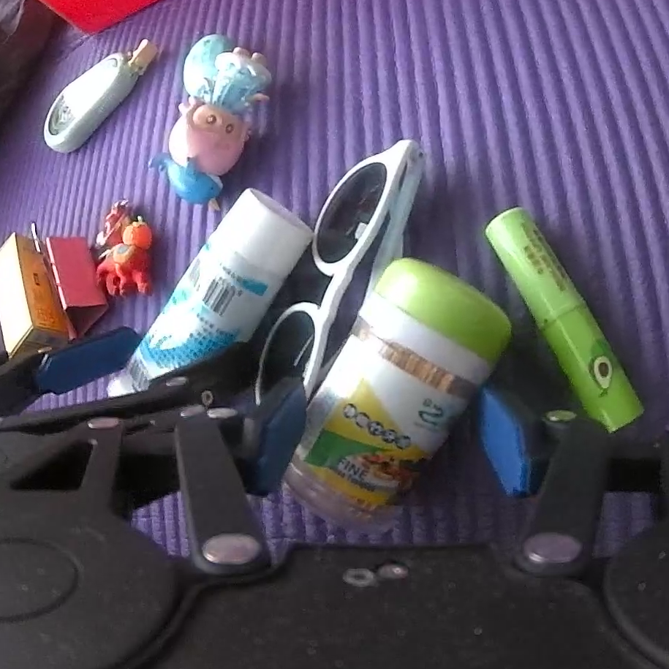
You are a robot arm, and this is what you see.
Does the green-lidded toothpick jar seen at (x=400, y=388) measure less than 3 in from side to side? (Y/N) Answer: Y.
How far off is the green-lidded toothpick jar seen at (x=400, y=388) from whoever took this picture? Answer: 0.143 m.
